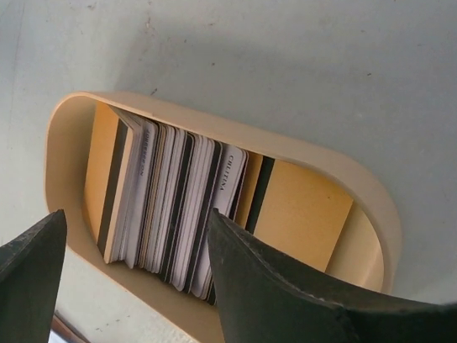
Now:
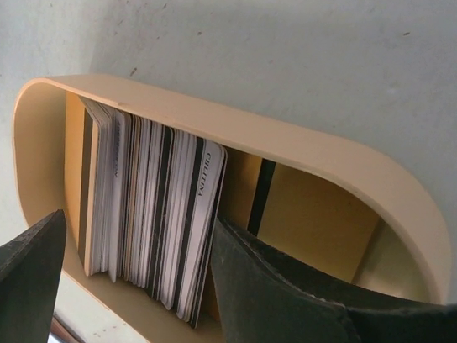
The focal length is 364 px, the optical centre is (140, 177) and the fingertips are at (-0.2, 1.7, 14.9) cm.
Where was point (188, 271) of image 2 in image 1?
[206, 255]
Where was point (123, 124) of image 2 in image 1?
[153, 131]
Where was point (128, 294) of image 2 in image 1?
[143, 279]
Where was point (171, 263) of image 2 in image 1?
[185, 251]
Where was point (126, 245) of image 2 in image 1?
[144, 236]
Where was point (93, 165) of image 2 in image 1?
[124, 165]
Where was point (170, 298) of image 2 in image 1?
[181, 281]
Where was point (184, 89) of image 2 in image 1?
[198, 107]
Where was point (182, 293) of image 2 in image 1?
[200, 274]
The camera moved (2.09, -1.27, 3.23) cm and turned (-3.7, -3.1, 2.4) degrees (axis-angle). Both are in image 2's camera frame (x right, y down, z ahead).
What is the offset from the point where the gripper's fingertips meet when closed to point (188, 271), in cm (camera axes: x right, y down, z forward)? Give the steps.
Same point in image 1: (206, 255)
Lens distortion: small
With the camera's turn undone = (206, 255) rotated by (3.7, 3.1, -2.4) degrees = (228, 228)
Disparity in y = 228 - 271 = -43 px
Pixels from centre = 228 - 177 = 51 px
Depth = (focal length * move down - pixels from centre * move ahead) / disparity = (364 * (-1.27) - 51 * 3.23) / (-43) = (-462.28 - 164.73) / (-43) = -627.01 / (-43) = 14.6 cm
Right of the camera = (x - centre x) * depth / focal length = (188 - 140) * 14.6 / 364 = 1.9 cm
Down from the camera = (y - centre y) * depth / focal length = (271 - 177) * 14.6 / 364 = 3.8 cm
Offset = (right, down, depth) - fingertips = (1.9, 3.8, 14.6) - (-0.2, 1.7, 14.9) = (2.1, 2.1, -0.3) cm
Between the fingers? maybe
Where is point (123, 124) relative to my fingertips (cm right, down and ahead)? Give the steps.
Same point in image 1: (153, 131)
Lens distortion: small
With the camera's turn undone = (153, 131) rotated by (3.7, 3.1, -2.4) degrees = (171, 106)
Disparity in x = 171 - 123 = 48 px
Pixels from centre = 171 - 140 = 31 px
Depth = (focal length * move right - pixels from centre * move ahead) / disparity = (364 * 2.09 - 31 * 3.23) / 48 = (760.76 - 100.13) / 48 = 660.63 / 48 = 13.8 cm
Right of the camera = (x - centre x) * depth / focal length = (123 - 140) * 13.8 / 364 = -0.6 cm
Down from the camera = (y - centre y) * depth / focal length = (124 - 177) * 13.8 / 364 = -2.0 cm
Offset = (right, down, depth) - fingertips = (-0.6, -2.0, 13.8) - (-0.2, 1.7, 14.9) = (-0.4, -3.7, -1.1) cm
Between the fingers? no
